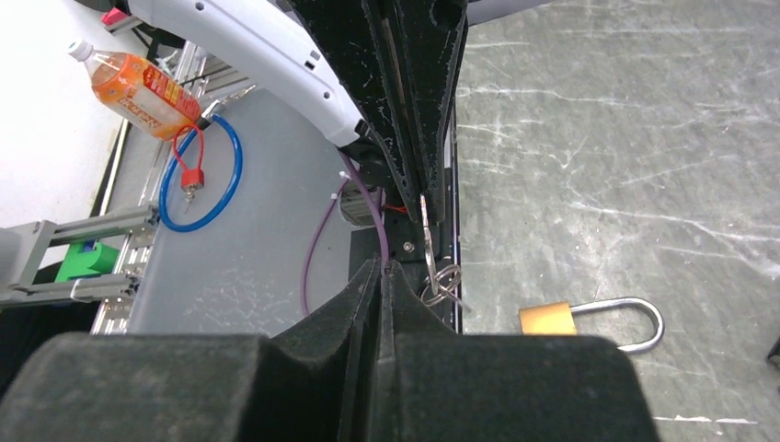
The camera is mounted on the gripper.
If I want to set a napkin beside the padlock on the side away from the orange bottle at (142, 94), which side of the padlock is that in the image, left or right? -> Right.
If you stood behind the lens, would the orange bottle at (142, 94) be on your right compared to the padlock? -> No.
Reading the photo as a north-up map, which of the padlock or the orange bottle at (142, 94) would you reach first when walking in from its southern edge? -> The padlock.
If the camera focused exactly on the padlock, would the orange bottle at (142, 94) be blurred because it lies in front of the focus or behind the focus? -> Behind the focus.
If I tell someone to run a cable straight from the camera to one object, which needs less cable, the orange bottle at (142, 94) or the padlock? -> The padlock.
